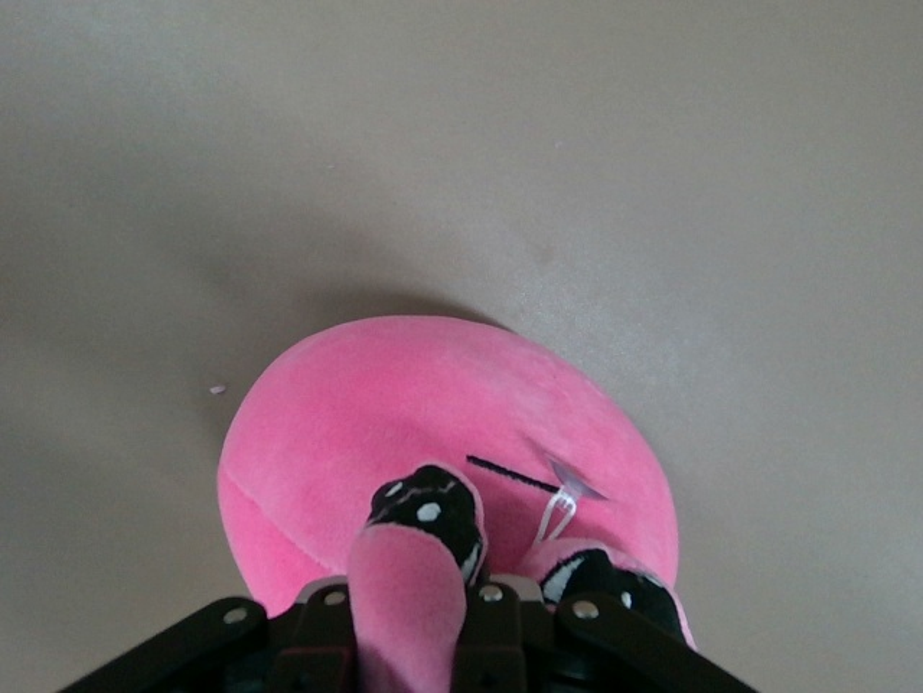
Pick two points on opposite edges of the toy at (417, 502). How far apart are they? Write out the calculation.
Actual size ≈ 14.9 cm
Edges: (228, 539), (654, 457)
Size in pixels = √((654 − 228)² + (539 − 457)²) = 434 px
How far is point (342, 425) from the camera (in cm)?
17.5
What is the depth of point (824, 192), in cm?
27.3
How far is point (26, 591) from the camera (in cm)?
28.6
